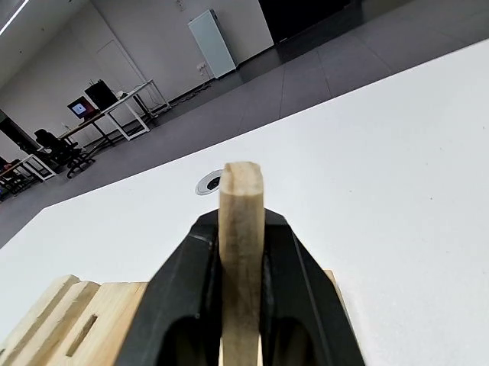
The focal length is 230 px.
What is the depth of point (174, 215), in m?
0.340
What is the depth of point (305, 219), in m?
0.219
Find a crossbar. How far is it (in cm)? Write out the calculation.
Position in the image: (241, 252)
Opposite edges: (221, 263), (261, 263)
Size in pixels = 261 - 221 = 40 px
Physical size ~ 1.2 cm
Depth = focal length * physical size / size in pixels = 230 * 1.2 / 40 = 6.9 cm
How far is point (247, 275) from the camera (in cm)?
6.7
